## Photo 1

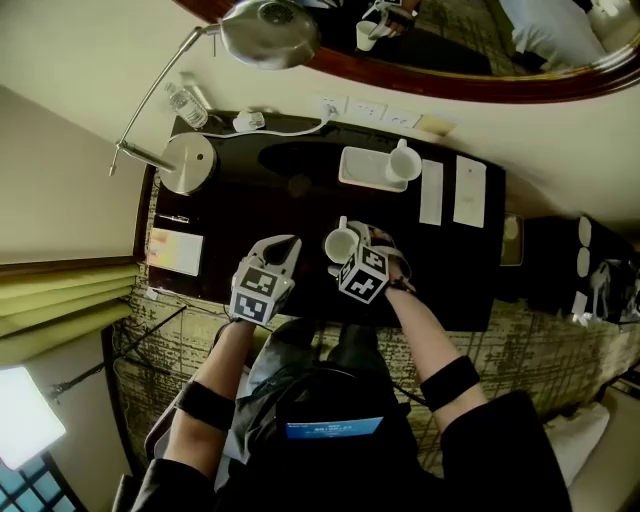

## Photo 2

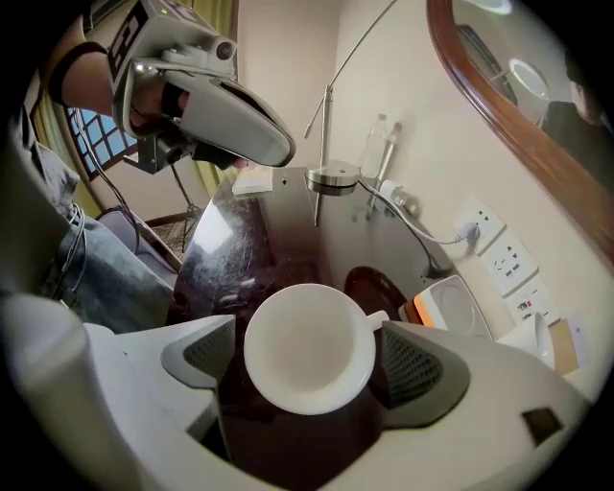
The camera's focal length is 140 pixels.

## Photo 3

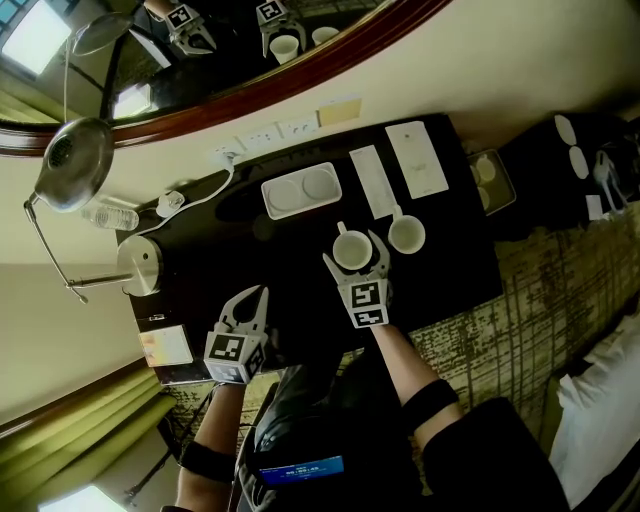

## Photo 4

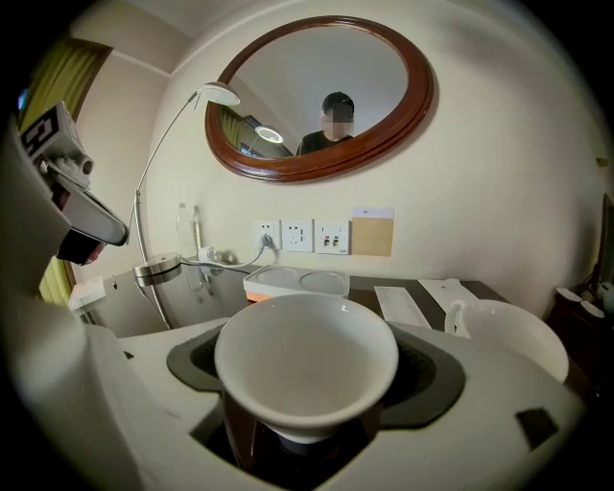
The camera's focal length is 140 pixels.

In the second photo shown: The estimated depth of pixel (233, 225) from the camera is 0.29 m.
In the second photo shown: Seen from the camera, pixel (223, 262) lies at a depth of 0.23 m.
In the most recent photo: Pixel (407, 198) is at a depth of 0.30 m.
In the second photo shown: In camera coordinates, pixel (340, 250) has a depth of 0.26 m.
